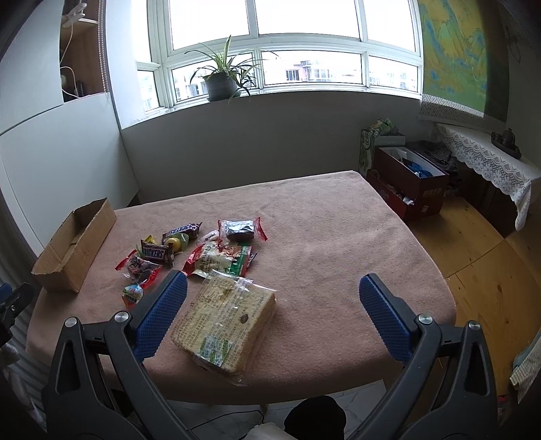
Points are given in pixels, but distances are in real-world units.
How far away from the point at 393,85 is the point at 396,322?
209.8 centimetres

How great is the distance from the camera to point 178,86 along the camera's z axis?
126.8 centimetres

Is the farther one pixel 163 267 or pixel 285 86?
pixel 285 86

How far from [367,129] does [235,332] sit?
0.962m

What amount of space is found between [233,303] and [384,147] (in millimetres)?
893

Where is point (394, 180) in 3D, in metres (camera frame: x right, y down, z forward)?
(0.487, -0.129, 0.716)

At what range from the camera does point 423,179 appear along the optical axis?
55.8 cm

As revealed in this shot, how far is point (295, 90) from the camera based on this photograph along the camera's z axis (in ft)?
2.460

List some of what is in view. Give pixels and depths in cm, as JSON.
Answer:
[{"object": "pink cloth-covered table", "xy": [325, 237], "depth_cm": 32.7}]

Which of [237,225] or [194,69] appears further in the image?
[194,69]

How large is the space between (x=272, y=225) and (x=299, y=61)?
1.498 metres

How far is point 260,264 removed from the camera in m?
0.294

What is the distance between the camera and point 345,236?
12.64 inches

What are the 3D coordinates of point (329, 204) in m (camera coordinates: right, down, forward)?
(0.114, -0.018, 0.397)

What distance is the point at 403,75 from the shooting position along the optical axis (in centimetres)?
133.5

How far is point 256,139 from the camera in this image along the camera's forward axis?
84.6 cm

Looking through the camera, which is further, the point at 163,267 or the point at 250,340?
the point at 163,267

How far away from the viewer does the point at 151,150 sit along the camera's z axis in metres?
0.796
